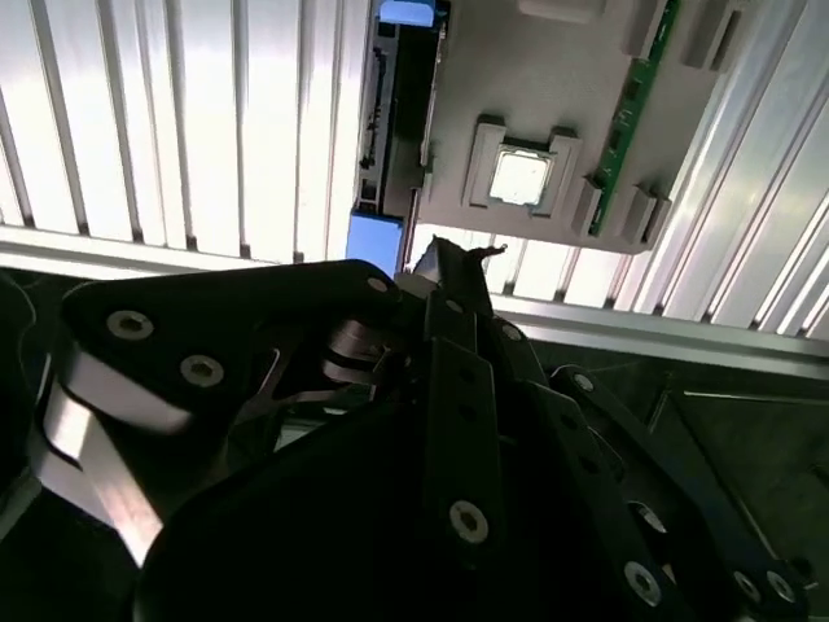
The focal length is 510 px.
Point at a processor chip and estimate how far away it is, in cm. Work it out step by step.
Location: (521, 176)
Edge pixels: (513, 204), (526, 152)
Size in pixels = sqrt((526 - 513)**2 + (204 - 152)**2) = 54 px
Physical size ~ 3.4 cm
Depth = focal length * physical size / size in pixels = 510 * 3.4 / 54 = 32.1 cm
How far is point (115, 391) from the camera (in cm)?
6.9
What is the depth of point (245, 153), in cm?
34.2
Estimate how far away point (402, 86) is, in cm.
17.4
